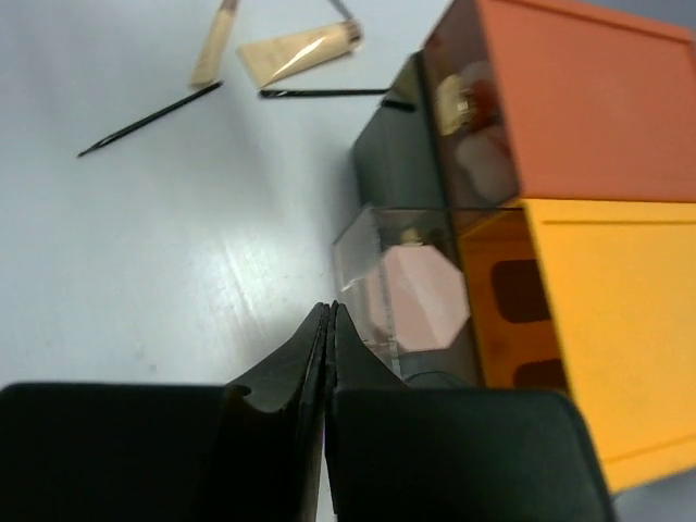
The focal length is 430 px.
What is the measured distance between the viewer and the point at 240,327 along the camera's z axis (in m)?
0.40

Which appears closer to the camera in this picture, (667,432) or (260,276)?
(667,432)

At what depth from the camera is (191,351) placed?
0.38m

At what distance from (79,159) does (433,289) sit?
0.34 m

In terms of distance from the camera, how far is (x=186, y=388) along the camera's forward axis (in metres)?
0.03

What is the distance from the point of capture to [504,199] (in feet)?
0.88

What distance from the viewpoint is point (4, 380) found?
0.33 m

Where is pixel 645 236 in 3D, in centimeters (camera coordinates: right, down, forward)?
(19.7, -2.1, 27.9)

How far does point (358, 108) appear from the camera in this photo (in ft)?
1.69

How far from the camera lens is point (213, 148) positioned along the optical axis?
43.7 cm

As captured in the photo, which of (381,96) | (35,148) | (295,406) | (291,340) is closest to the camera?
(295,406)

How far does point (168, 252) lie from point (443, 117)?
269mm

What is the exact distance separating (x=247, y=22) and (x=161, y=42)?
0.10m

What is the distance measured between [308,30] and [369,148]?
17.5 cm

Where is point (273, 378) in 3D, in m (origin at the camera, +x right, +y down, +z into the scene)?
(-0.015, 0.022, 0.083)

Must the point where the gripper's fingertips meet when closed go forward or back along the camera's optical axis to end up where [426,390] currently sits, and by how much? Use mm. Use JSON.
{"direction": "back", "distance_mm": 115}

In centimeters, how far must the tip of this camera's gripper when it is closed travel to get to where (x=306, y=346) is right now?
4.6

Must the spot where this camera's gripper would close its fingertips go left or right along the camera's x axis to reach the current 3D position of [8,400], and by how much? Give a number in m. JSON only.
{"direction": "left", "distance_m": 0.020}

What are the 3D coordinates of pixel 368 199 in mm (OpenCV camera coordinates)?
(21, -72, 454)

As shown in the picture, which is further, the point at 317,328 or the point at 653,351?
the point at 653,351

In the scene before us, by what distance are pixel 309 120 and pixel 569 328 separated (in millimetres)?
364

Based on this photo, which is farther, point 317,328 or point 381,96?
point 381,96

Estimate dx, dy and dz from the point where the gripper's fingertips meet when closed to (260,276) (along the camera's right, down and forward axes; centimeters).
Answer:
(-8.0, -0.7, 27.0)

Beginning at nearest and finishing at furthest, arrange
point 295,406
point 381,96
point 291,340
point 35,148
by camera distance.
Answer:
point 295,406 → point 291,340 → point 35,148 → point 381,96

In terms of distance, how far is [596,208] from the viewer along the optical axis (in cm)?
26.9

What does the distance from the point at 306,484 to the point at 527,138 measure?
0.26 m

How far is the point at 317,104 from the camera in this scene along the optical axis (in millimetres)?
496
